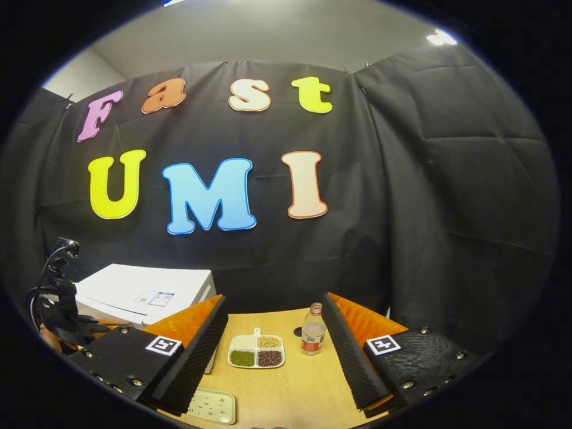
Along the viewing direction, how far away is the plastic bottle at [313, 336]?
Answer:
0.36 metres
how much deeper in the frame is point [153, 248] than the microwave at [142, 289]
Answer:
0.27 metres
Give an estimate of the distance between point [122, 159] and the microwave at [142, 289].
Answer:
0.61 metres
